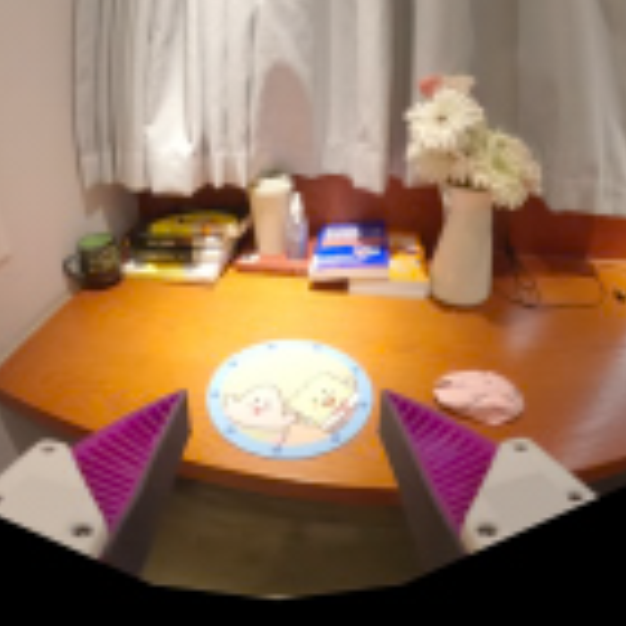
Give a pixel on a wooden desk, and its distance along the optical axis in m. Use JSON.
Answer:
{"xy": [158, 342], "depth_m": 0.603}

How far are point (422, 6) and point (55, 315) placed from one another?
89.8 cm

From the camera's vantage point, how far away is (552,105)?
557 millimetres

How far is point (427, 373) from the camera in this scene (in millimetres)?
550

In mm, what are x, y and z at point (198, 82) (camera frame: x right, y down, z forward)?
(-190, -384, 558)

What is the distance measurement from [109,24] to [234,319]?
24.63 inches

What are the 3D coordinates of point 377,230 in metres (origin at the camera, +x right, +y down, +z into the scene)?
(0.139, -0.172, 0.811)

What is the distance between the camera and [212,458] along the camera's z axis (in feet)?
1.41

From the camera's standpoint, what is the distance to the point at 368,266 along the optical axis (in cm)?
69.6

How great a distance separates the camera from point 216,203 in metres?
0.86

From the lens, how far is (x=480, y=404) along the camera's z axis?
0.47 m

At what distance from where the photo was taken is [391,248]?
786 millimetres

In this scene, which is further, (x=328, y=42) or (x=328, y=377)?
(x=328, y=42)

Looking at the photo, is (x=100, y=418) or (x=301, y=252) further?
(x=301, y=252)

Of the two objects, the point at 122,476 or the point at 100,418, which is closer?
the point at 122,476

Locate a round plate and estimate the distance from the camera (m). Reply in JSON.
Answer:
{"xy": [288, 404], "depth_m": 0.504}

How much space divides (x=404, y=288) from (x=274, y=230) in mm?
282

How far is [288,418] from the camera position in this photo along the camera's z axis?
48.5cm

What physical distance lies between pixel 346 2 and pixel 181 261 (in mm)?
617
